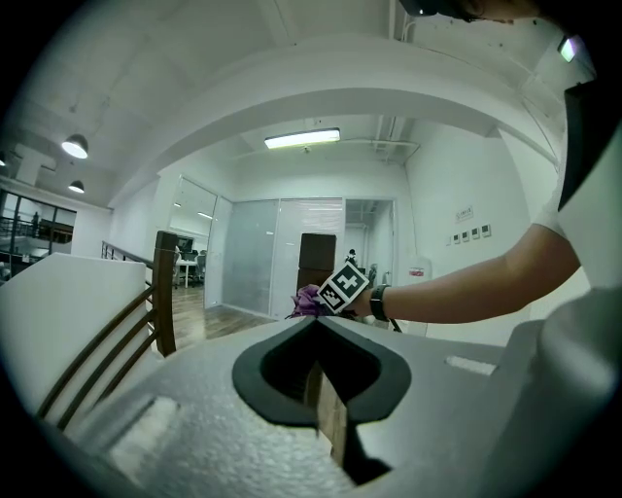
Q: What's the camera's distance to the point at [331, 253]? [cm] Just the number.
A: 57.1
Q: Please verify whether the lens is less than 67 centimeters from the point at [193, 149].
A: No
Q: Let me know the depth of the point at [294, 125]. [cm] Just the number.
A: 216.4
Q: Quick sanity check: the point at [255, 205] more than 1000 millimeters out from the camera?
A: Yes
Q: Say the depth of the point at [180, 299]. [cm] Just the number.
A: 245.7
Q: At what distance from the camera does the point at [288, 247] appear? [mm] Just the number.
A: 2575
